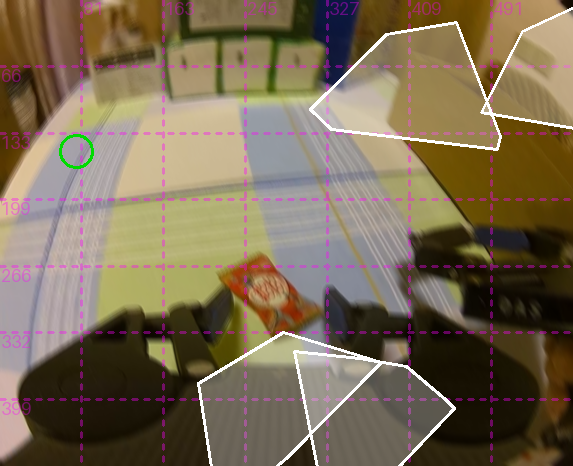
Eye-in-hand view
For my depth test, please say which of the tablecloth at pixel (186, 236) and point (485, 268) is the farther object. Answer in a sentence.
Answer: Between the tablecloth at pixel (186, 236) and point (485, 268), the greater distance from the camera belongs to the tablecloth at pixel (186, 236).
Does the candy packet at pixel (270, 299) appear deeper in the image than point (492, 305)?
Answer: Yes
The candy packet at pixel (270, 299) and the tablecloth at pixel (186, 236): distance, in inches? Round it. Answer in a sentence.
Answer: As the crow flies, the candy packet at pixel (270, 299) to the tablecloth at pixel (186, 236) is 4 inches.
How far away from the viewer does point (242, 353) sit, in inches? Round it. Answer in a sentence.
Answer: The estimated depth of point (242, 353) from the camera is 6 inches.
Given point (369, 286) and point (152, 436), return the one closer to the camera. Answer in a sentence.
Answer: In the comparison between point (369, 286) and point (152, 436), the closer to the camera is point (152, 436).
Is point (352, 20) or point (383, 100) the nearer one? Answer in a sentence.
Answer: From the camera's viewpoint, the closer of point (352, 20) and point (383, 100) is point (352, 20).
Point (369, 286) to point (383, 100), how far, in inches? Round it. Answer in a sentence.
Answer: In the real scene, point (369, 286) and point (383, 100) are separated by 16 inches, point to point.
